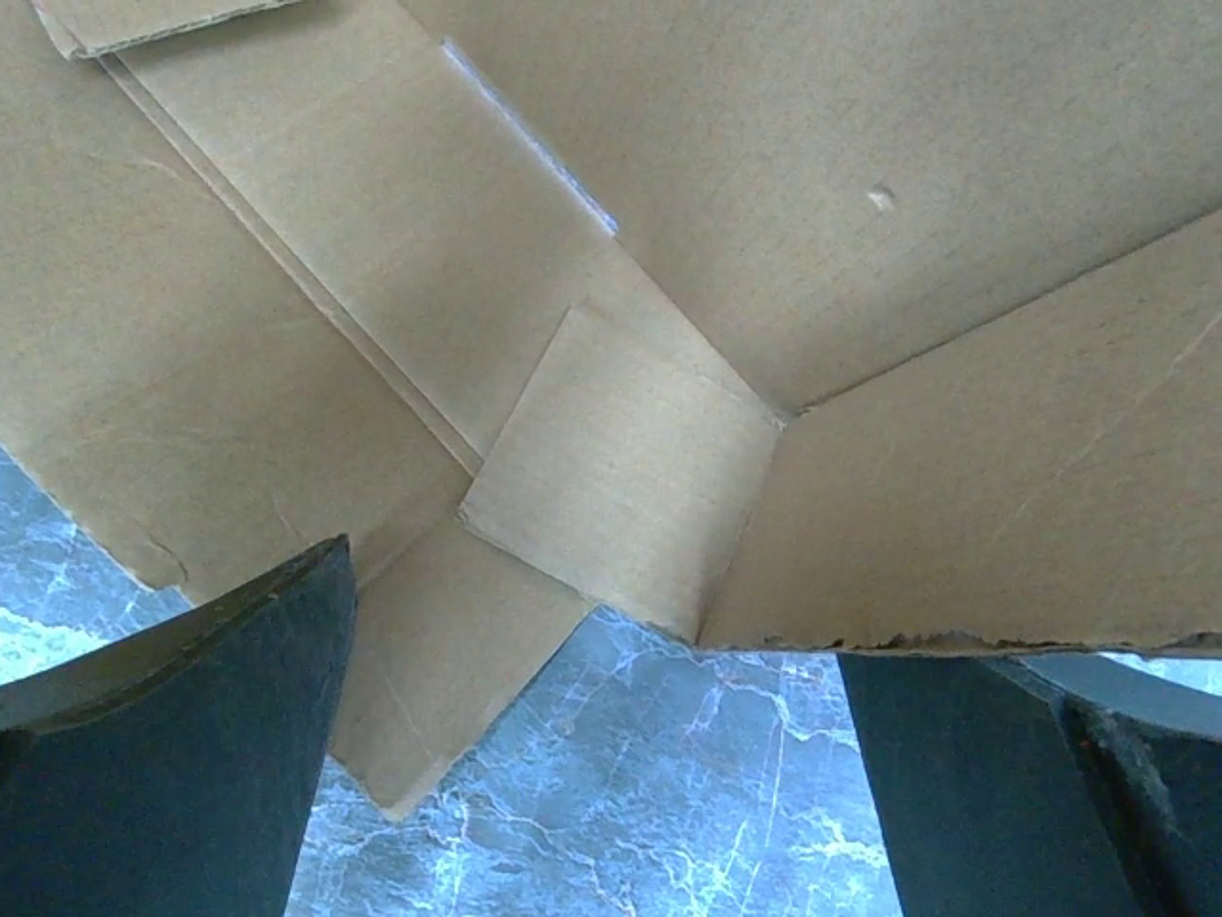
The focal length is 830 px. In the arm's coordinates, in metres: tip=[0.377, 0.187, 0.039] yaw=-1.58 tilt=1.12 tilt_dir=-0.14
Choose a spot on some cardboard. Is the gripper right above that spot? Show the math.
Cardboard: at (245, 243)
Going straight down, the gripper lands at: (554, 566)
Offset right in the picture: about -0.068 m
Offset up in the picture: about 0.065 m
Picture right, in the arm's axes = (cos(yaw), sin(yaw)) = (cos(-1.58), sin(-1.58)) = (-0.009, -1.000)
Picture up, in the arm's axes = (-sin(yaw), cos(yaw)) = (1.000, -0.009)
Move = offset right * picture right + offset up * picture up = -0.068 * (-0.009, -1.000) + 0.065 * (1.000, -0.009) = (0.066, 0.067) m
Goal = tip + move = (0.377, 0.187) + (0.066, 0.067) = (0.443, 0.254) m
Length of the move = sqrt(0.066^2 + 0.067^2) = 0.094 m
Lined up (within 0.02 m)? 0.094 >= 0.02, so no
